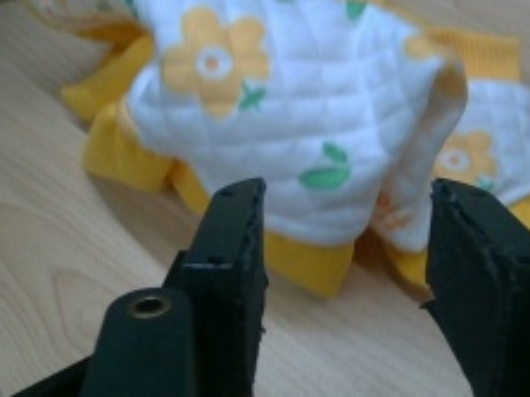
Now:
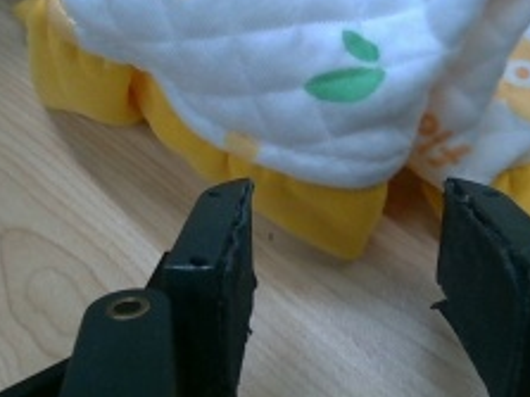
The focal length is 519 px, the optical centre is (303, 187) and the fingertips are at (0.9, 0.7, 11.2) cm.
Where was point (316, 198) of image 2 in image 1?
[304, 252]
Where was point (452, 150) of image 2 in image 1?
[400, 218]
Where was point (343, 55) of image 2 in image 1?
[323, 158]
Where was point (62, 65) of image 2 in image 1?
[123, 154]
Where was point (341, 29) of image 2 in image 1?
[321, 141]
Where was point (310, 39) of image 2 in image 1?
[301, 148]
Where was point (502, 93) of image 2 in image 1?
[438, 175]
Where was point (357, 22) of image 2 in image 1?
[333, 136]
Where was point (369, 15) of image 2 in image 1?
[341, 131]
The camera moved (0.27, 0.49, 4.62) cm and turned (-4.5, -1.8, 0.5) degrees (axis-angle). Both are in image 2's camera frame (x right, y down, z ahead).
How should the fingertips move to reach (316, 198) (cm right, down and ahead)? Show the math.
Same point in image 1: (304, 252)
Lens distortion: small
With the camera's turn undone = (304, 252) rotated by (4.5, 1.8, -0.5) degrees = (321, 211)
Disparity in y = 211 − 198 = 13 px
Pixels from centre = 211 − 187 = 24 px
Depth = (focal length × move down − pixels from centre × move ahead) / disparity = (519 × 0.49 − 24 × 4.62) / 13 = (254.31 − 110.88) / 13 = 143.43 / 13 = 11.0 cm
Right of the camera = (x − centre x) × depth / focal length = (316 − 303) × 11.0 / 519 = 0.3 cm
Down from the camera = (y − centre y) × depth / focal length = (198 − 187) × 11.0 / 519 = 0.2 cm
Offset = (right, down, depth) − fingertips = (0.3, 0.2, 11.0) − (0.9, 0.7, 11.2) = (-0.6, -0.5, -0.2) cm
Between the fingers? yes
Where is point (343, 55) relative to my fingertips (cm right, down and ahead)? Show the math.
Same point in image 1: (323, 158)
Lens distortion: small
With the camera's turn undone = (323, 158) rotated by (4.5, 1.8, -0.5) degrees = (339, 117)
Disparity in y = 117 − 55 = 62 px
Pixels from centre = 117 − 187 = -70 px
Depth = (focal length × move down − pixels from centre × move ahead) / disparity = (519 × 0.49 − (-70) × 4.62) / 62 = (254.31 − (-323.4)) / 62 = 577.71 / 62 = 9.3 cm
Right of the camera = (x − centre x) × depth / focal length = (343 − 303) × 9.3 / 519 = 0.7 cm
Down from the camera = (y − centre y) × depth / focal length = (55 − 187) × 9.3 / 519 = -2.4 cm
Offset = (right, down, depth) − fingertips = (0.7, -2.4, 9.3) − (0.9, 0.7, 11.2) = (-0.2, -3.1, -1.9) cm
Between the fingers? no
